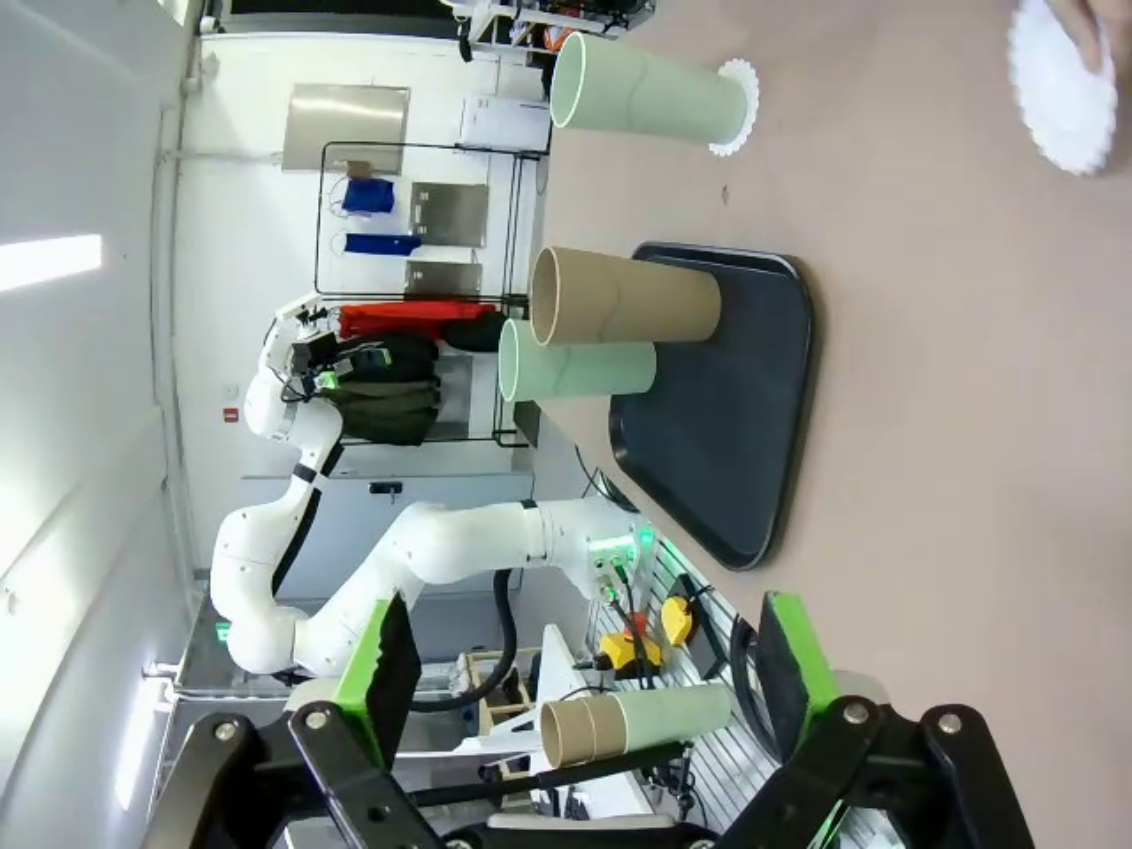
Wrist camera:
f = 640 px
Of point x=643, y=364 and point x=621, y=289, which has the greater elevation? Point x=621, y=289 is higher.
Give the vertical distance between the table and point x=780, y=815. Its height is 0.266 m.
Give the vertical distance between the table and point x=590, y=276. It's 0.131 m up.
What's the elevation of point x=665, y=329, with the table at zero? Its height is 0.053 m.
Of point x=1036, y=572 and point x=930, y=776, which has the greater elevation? Point x=930, y=776 is higher.
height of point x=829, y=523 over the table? Its height is 0.000 m.
